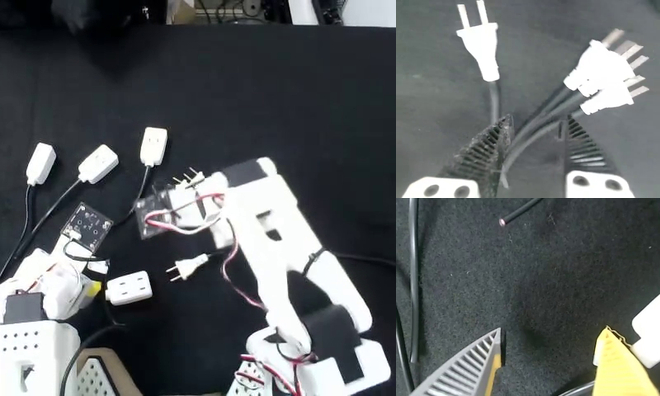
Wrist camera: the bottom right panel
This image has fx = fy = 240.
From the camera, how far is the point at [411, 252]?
Around 15.7 cm.

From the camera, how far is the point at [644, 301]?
Around 12.1 cm.

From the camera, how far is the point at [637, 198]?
Around 12.1 cm.

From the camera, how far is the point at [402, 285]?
Around 16.2 cm.

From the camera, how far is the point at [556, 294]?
Around 13.3 cm.

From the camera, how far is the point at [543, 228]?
Around 13.4 cm.

